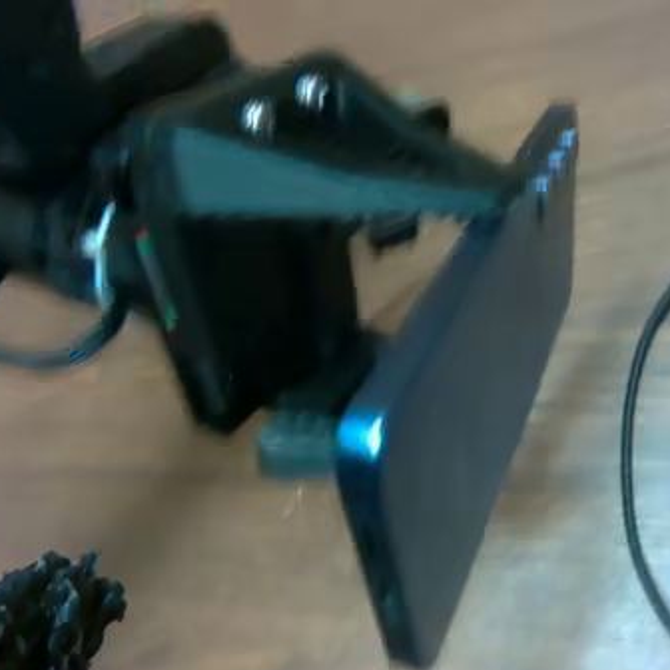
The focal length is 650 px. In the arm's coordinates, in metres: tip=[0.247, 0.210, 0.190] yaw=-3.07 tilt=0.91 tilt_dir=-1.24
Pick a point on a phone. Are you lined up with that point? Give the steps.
Phone: pixel (461, 379)
Where the gripper would land if lowered vertically: (569, 636)
Gap right in the image ~ 0.003 m
Gap up in the image ~ 0.042 m
Image right, in the arm's axes = (cos(yaw), sin(yaw)) = (cos(-3.07), sin(-3.07)) = (-0.997, -0.072)
Image up, in the arm's axes = (-sin(yaw), cos(yaw)) = (0.072, -0.997)
Move = gap right * image right + gap up * image up = 0.003 * (-0.997, -0.072) + 0.042 * (0.072, -0.997) = (0.000, -0.042) m
Goal = tip + move = (0.247, 0.210) + (0.000, -0.042) = (0.247, 0.168) m
Distance to move = sqrt(0.000**2 + (-0.042)**2) = 0.042 m
Lined up (within 0.02 m)? 0.042 >= 0.02, so no
